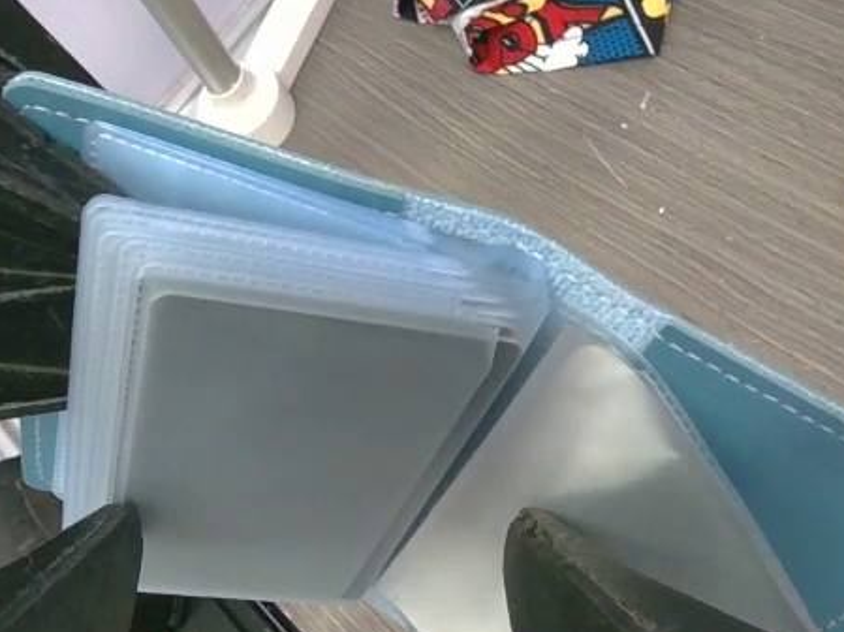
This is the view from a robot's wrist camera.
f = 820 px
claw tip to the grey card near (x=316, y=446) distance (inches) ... 1.0
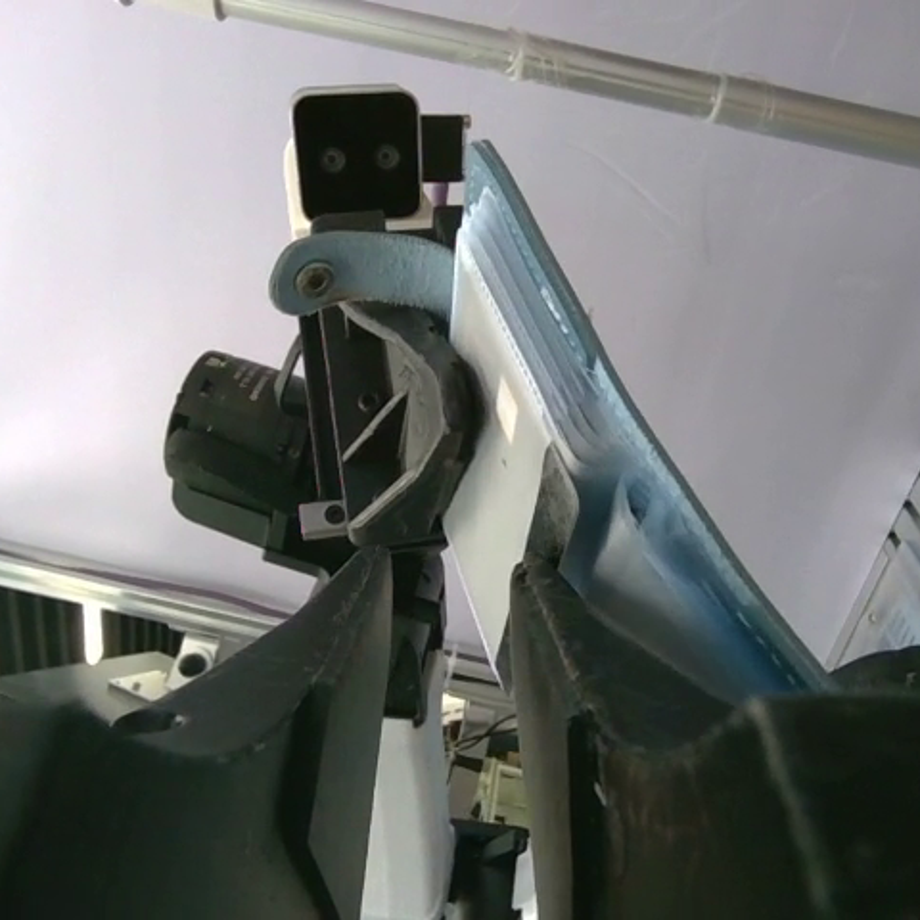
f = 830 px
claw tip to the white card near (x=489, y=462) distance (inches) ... 1.2
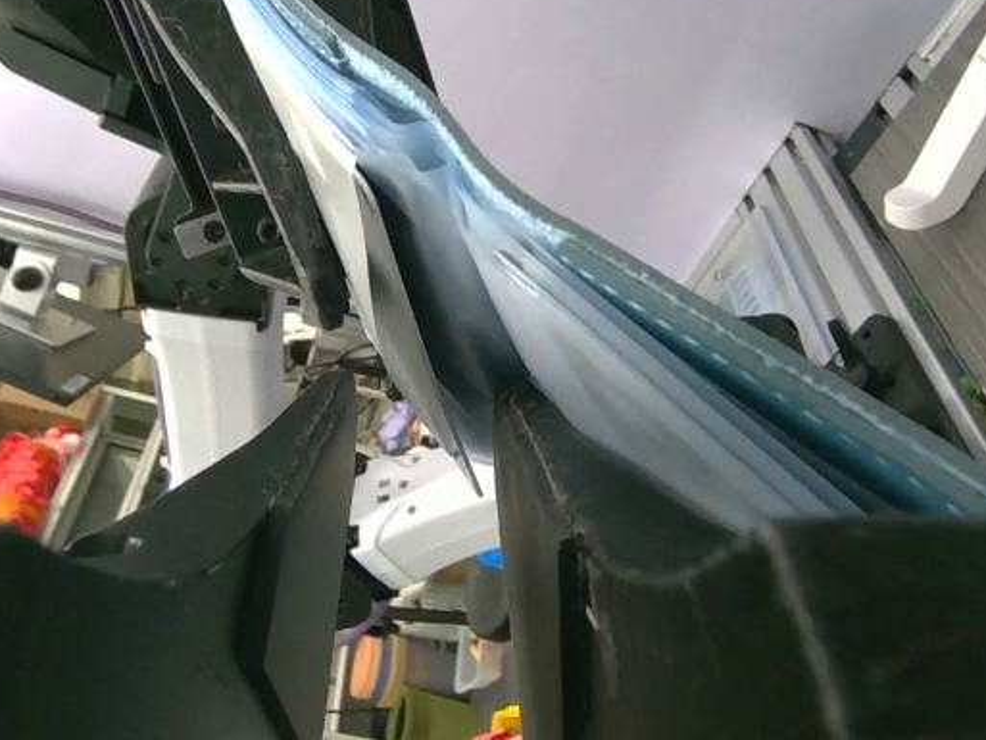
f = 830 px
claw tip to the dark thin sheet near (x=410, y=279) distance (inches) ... 1.0
